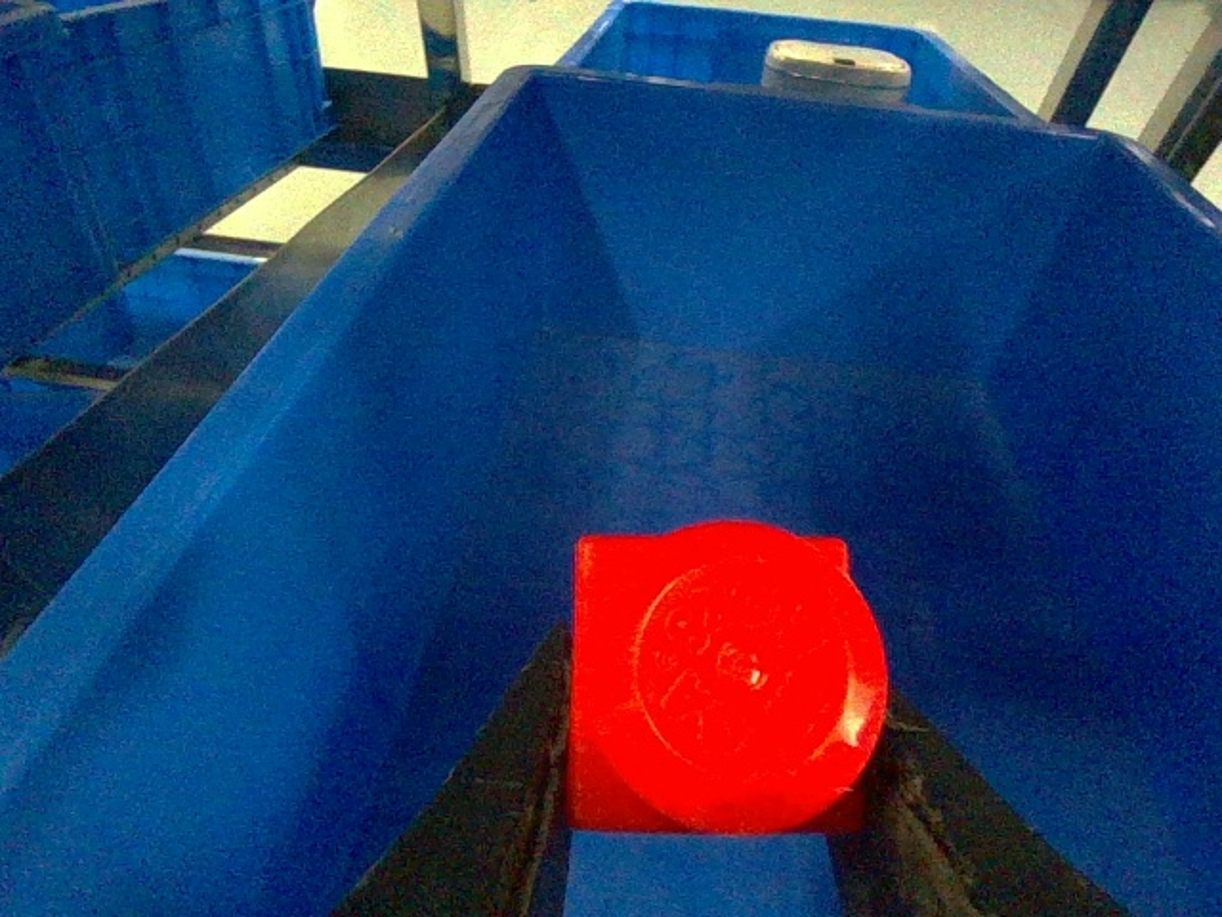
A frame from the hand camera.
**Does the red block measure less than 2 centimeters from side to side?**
no

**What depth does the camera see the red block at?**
7.3 centimeters

